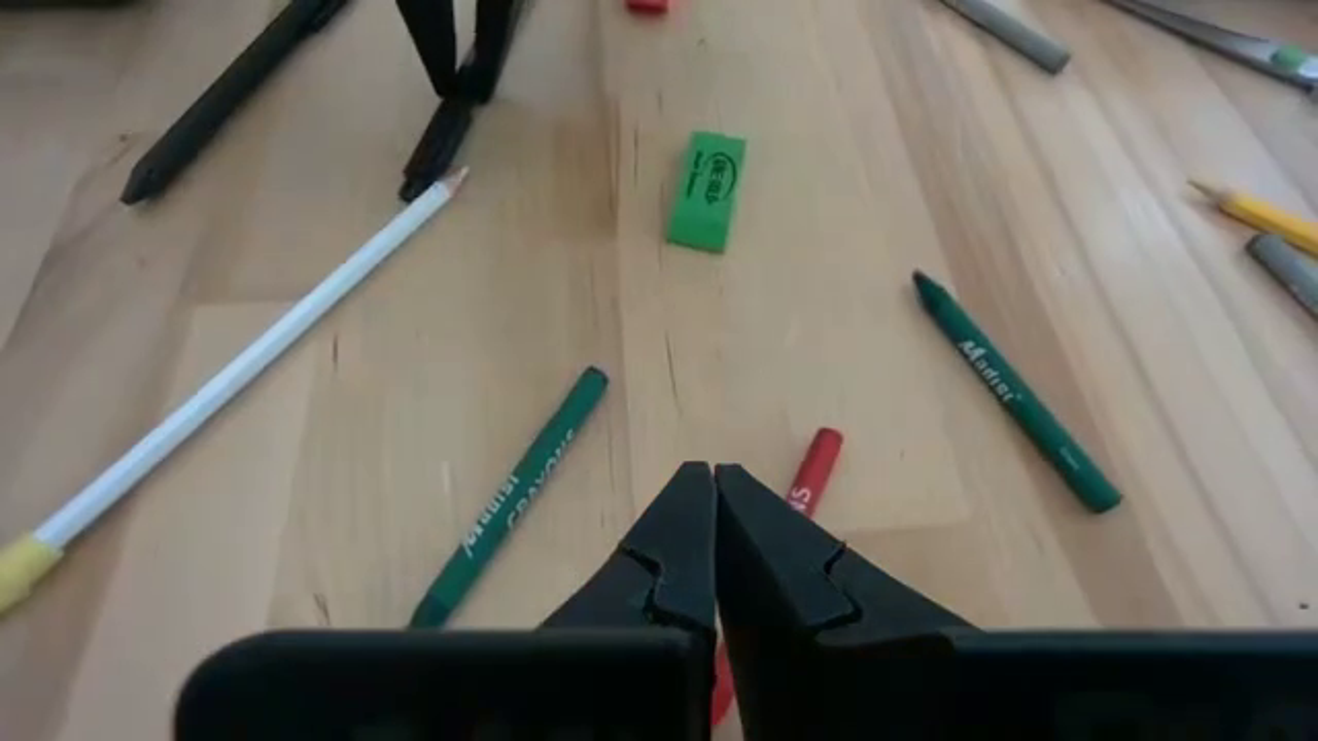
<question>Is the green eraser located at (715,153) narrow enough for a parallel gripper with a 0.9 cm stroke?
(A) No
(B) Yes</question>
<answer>(A) No</answer>
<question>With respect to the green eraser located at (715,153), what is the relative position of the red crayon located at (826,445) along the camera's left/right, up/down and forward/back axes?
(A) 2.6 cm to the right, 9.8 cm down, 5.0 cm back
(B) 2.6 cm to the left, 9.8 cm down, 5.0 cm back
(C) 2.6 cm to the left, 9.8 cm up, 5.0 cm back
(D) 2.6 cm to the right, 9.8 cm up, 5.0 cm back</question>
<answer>(A) 2.6 cm to the right, 9.8 cm down, 5.0 cm back</answer>
